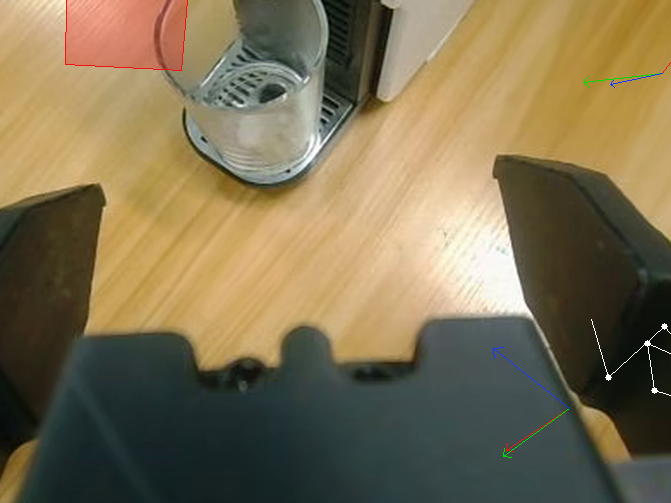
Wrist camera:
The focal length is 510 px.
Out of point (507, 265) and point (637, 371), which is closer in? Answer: Point (637, 371).
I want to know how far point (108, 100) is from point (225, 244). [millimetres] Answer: About 123 mm.
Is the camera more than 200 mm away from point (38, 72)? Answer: Yes.
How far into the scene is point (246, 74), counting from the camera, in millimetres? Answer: About 286 mm.
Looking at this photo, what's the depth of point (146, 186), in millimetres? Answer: About 300 mm.
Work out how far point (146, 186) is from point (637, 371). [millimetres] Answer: About 275 mm.
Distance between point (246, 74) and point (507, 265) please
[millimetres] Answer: About 185 mm.
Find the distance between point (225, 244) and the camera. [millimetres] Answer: About 294 mm.
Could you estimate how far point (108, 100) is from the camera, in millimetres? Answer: About 311 mm.
